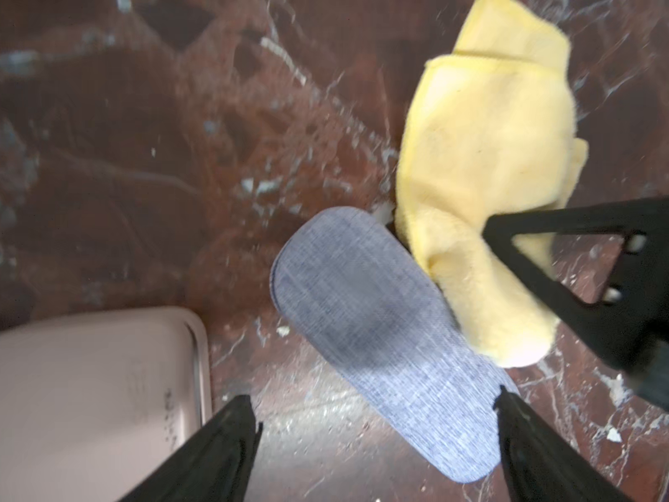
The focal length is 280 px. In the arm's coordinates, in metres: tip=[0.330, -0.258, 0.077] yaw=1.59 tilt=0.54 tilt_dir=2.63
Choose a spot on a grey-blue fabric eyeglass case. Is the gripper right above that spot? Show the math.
Grey-blue fabric eyeglass case: at (374, 325)
Going straight down, the gripper lands at: (350, 362)
Offset right in the image ≈ 0.011 m
Offset up in the image ≈ 0.017 m
Image right, in the arm's axes = (cos(yaw), sin(yaw)) = (cos(1.59), sin(1.59)) = (-0.019, 1.000)
Image up, in the arm's axes = (-sin(yaw), cos(yaw)) = (-1.000, -0.019)
Move = offset right * image right + offset up * image up = 0.011 * (-0.019, 1.000) + 0.017 * (-1.000, -0.019) = (-0.017, 0.011) m
Goal = tip + move = (0.330, -0.258) + (-0.017, 0.011) = (0.313, -0.247) m
Length of the move = sqrt((-0.017)^2 + 0.011^2) = 0.02025 m
Lined up (within 0.02 m)? 0.02025 >= 0.02, so no
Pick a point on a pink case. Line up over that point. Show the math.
Pink case: at (83, 391)
Going straight down, the gripper lands at: (350, 362)
Offset right in the image ≈ -0.101 m
Offset up in the image ≈ 0.001 m
Image right, in the arm's axes = (cos(yaw), sin(yaw)) = (cos(1.59), sin(1.59)) = (-0.019, 1.000)
Image up, in the arm's axes = (-sin(yaw), cos(yaw)) = (-1.000, -0.019)
Move = offset right * image right + offset up * image up = -0.101 * (-0.019, 1.000) + 0.001 * (-1.000, -0.019) = (0.001, -0.101) m
Goal = tip + move = (0.330, -0.258) + (0.001, -0.101) = (0.331, -0.359) m
Length of the move = sqrt(0.001^2 + (-0.101)^2) = 0.101 m
Already lined up (within 0.02 m)? 0.101 >= 0.02, so no
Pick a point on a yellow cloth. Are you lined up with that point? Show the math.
Yellow cloth: at (487, 152)
Going straight down, the gripper lands at: (350, 362)
Offset right in the image ≈ 0.072 m
Offset up in the image ≈ 0.098 m
Image right, in the arm's axes = (cos(yaw), sin(yaw)) = (cos(1.59), sin(1.59)) = (-0.019, 1.000)
Image up, in the arm's axes = (-sin(yaw), cos(yaw)) = (-1.000, -0.019)
Move = offset right * image right + offset up * image up = 0.072 * (-0.019, 1.000) + 0.098 * (-1.000, -0.019) = (-0.099, 0.070) m
Goal = tip + move = (0.330, -0.258) + (-0.099, 0.070) = (0.231, -0.188) m
Length of the move = sqrt((-0.099)^2 + 0.070^2) = 0.121 m
Lined up (within 0.02 m)? 0.121 >= 0.02, so no
